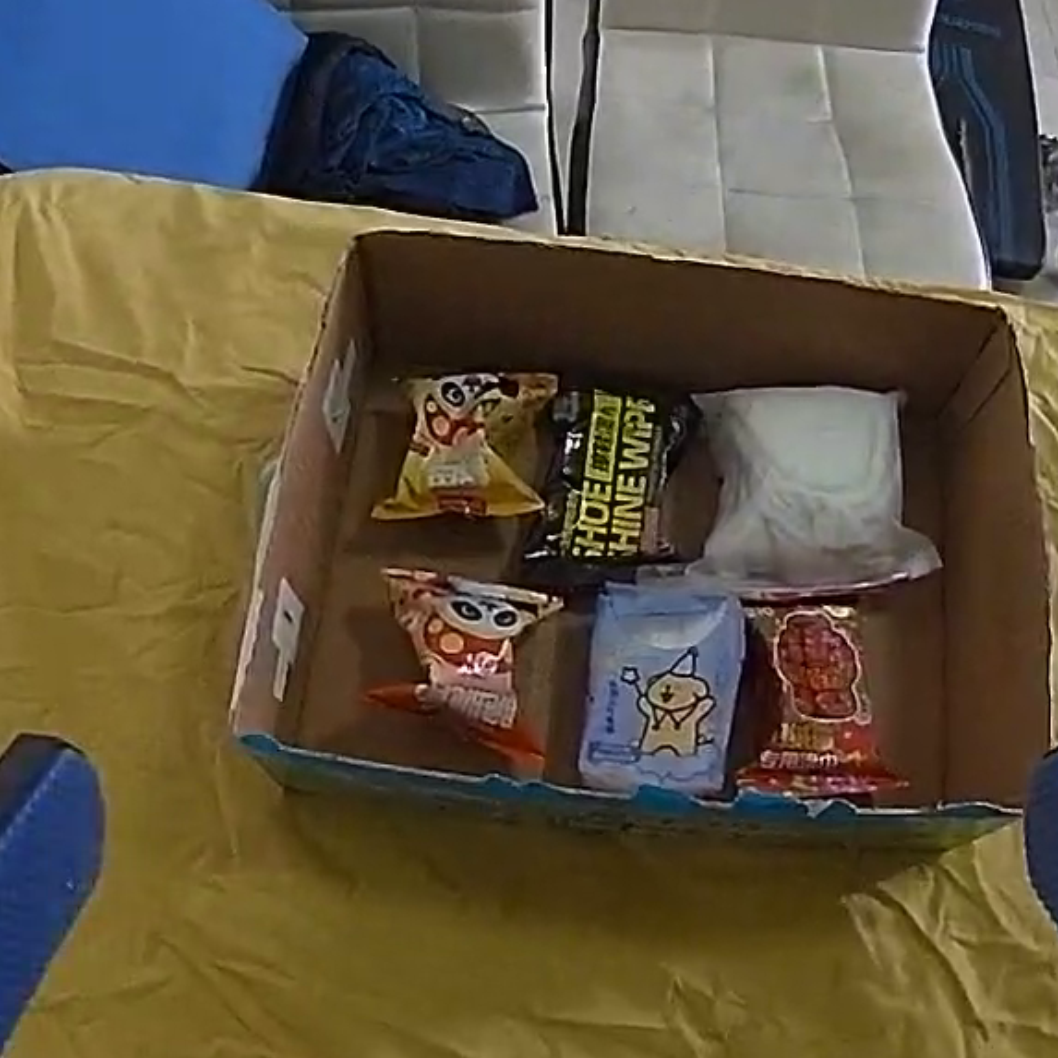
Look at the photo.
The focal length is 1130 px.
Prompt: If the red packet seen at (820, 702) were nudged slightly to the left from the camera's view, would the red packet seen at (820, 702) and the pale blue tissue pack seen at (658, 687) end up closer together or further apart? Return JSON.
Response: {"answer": "closer together"}

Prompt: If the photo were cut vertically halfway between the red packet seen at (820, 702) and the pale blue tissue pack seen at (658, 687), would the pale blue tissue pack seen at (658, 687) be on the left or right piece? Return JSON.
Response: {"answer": "left"}

